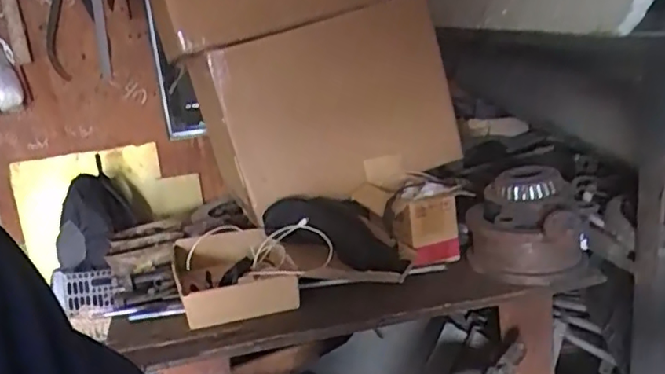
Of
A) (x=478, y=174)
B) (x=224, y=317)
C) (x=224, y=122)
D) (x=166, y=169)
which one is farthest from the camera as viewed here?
(x=166, y=169)

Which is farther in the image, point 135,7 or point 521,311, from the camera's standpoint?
point 135,7

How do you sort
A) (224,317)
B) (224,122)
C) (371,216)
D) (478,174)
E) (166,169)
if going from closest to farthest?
(224,317) → (371,216) → (224,122) → (478,174) → (166,169)

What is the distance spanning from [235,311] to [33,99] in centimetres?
109.6

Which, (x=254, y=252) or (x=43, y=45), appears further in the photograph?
(x=43, y=45)

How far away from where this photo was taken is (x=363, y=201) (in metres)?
1.397

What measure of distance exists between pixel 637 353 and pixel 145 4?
1462 mm

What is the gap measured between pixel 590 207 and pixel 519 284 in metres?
0.197

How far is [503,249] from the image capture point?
116.3 centimetres

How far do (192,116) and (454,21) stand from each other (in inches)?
45.08

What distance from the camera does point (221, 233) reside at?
1.324 meters

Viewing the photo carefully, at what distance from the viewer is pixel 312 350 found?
182.6 centimetres

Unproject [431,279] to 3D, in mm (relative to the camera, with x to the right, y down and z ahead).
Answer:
(198, 185, 1236)

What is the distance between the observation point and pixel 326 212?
1249mm

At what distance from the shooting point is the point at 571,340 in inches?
58.98

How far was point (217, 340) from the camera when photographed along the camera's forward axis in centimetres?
102.0

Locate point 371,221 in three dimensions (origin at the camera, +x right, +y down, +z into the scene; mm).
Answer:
(80, 72, 1259)

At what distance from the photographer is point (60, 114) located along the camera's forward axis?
5.876 ft

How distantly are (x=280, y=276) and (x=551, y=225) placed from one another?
48.7 cm

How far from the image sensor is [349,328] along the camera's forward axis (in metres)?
1.035

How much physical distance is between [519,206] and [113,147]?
1.277 meters

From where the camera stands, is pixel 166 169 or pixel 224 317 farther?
pixel 166 169

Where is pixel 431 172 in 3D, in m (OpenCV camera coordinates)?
(0.231, -0.034, 1.432)
